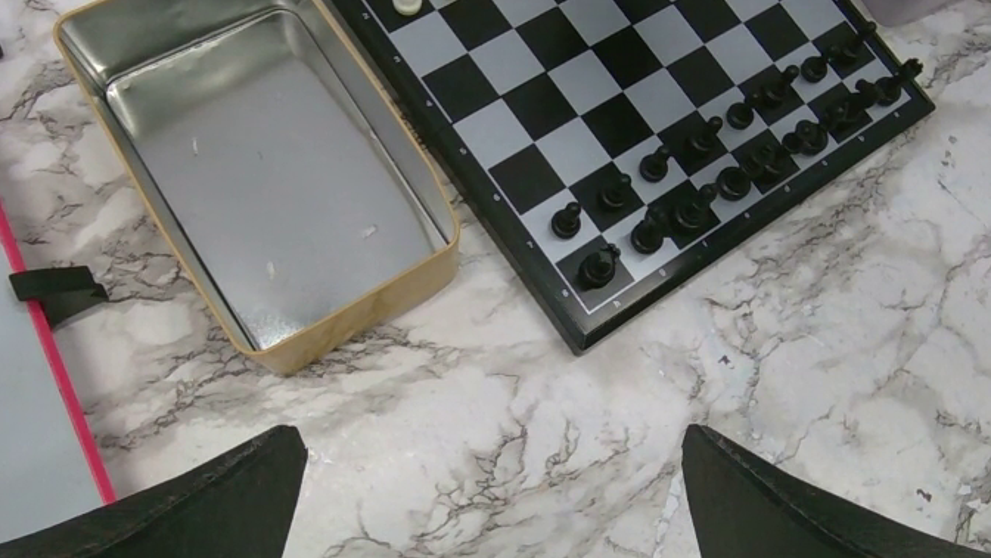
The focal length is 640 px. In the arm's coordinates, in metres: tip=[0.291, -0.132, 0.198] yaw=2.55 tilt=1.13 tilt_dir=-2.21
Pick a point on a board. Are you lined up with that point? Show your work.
Board: at (544, 84)
Where the gripper would land, going straight down: (461, 487)
Gap right in the image ≈ 0.040 m
Gap up in the image ≈ 0.222 m
Image right, in the arm's axes = (cos(yaw), sin(yaw)) = (cos(2.55), sin(2.55)) = (-0.830, 0.558)
Image up, in the arm's axes = (-sin(yaw), cos(yaw)) = (-0.558, -0.830)
Move = gap right × image right + gap up × image up = 0.040 × (-0.830, 0.558) + 0.222 × (-0.558, -0.830) = (-0.157, -0.162) m
Target = tip + move = (0.291, -0.132) + (-0.157, -0.162) = (0.134, -0.294) m
Distance to move = √((-0.157)² + (-0.162)²) = 0.226 m
Lined up (within 0.02 m)? 0.226 ≥ 0.02, so no
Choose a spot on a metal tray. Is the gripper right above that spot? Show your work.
Metal tray: at (270, 152)
Where the gripper would land, going straight down: (461, 487)
Gap right in the image ≈ -0.108 m
Gap up in the image ≈ 0.177 m
Image right, in the arm's axes = (cos(yaw), sin(yaw)) = (cos(2.55), sin(2.55)) = (-0.830, 0.558)
Image up, in the arm's axes = (-sin(yaw), cos(yaw)) = (-0.558, -0.830)
Move = gap right × image right + gap up × image up = -0.108 × (-0.830, 0.558) + 0.177 × (-0.558, -0.830) = (-0.009, -0.207) m
Target = tip + move = (0.291, -0.132) + (-0.009, -0.207) = (0.282, -0.339) m
Distance to move = √((-0.009)² + (-0.207)²) = 0.207 m
Lined up (within 0.02 m)? 0.207 ≥ 0.02, so no
